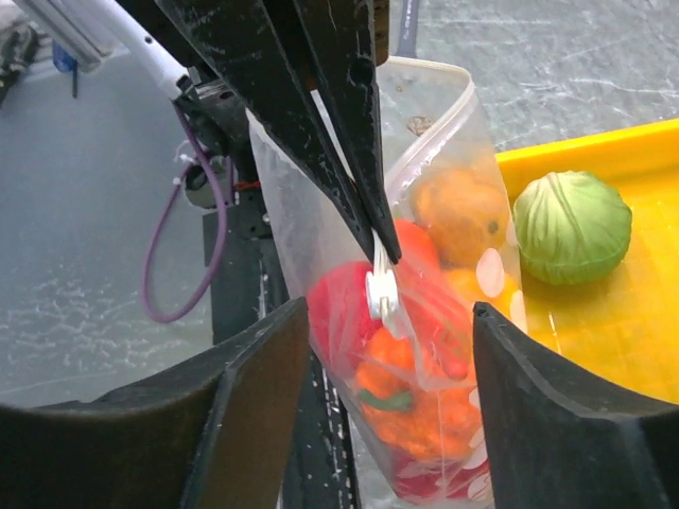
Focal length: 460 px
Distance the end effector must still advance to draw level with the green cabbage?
Roughly 6.4 in

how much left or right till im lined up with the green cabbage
5.2 in right

